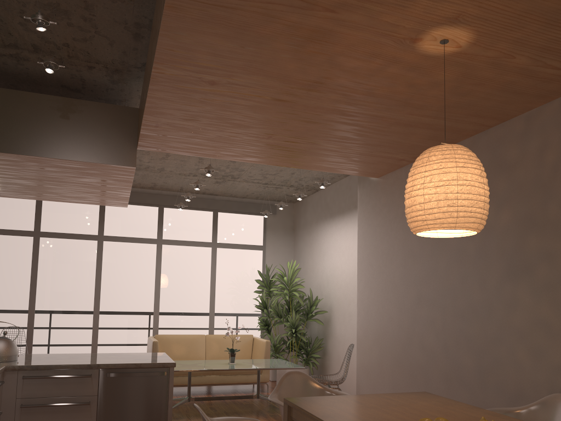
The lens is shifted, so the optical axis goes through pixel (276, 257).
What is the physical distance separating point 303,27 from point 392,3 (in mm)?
457

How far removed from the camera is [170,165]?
23.8ft

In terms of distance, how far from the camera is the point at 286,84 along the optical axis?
3.12 metres

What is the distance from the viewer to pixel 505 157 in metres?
3.64

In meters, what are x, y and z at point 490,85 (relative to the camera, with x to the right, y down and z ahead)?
(1.35, -1.09, 3.06)

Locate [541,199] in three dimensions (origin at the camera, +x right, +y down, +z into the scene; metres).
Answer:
(1.81, -0.40, 3.32)

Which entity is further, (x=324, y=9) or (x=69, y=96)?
(x=69, y=96)

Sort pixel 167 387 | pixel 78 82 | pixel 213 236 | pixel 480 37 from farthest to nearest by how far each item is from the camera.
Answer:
pixel 213 236 > pixel 78 82 > pixel 167 387 > pixel 480 37

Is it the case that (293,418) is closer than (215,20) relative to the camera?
No

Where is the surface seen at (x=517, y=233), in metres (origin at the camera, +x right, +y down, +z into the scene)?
(1.74, -0.17, 3.49)

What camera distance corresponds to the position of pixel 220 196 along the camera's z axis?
9340 mm

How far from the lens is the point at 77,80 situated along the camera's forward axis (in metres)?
4.50

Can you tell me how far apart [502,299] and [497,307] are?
3.1 inches

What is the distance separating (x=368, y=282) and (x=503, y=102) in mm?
2581

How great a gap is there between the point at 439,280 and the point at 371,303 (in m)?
1.18

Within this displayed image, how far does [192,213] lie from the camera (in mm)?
9120

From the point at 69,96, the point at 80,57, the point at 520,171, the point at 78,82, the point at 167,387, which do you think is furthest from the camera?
the point at 69,96

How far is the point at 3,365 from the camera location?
11.3 feet

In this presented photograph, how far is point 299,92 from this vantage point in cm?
324

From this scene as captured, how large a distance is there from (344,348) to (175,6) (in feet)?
19.6

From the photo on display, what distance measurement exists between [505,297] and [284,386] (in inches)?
69.7

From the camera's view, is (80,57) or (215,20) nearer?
(215,20)

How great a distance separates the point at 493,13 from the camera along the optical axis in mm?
2314
